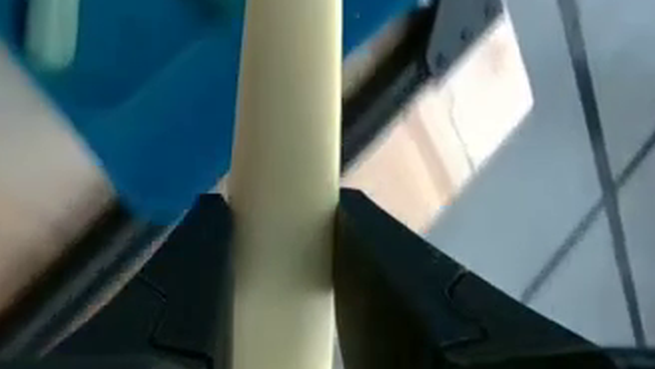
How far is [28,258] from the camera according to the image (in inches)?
10.11

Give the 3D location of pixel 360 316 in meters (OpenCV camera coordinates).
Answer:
(0.004, 0.018, 0.095)

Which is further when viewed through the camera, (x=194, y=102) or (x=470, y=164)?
(x=470, y=164)

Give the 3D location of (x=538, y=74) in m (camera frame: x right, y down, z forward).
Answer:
(0.614, -0.329, 2.013)

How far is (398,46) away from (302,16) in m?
0.244

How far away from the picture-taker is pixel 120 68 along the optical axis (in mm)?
250

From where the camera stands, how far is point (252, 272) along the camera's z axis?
0.102m

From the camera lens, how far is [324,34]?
0.106 metres

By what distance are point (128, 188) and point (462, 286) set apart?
15.0 cm

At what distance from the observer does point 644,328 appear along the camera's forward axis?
10.965 feet

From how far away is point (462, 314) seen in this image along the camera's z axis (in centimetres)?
7.2

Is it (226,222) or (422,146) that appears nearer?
(226,222)

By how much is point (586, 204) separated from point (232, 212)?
2.600 metres

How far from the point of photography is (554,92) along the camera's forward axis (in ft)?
6.892

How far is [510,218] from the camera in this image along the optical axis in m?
2.223

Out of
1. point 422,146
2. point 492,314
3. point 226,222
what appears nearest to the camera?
point 492,314

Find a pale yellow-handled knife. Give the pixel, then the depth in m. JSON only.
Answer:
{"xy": [286, 24], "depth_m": 0.104}

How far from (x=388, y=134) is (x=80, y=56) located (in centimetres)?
18.6
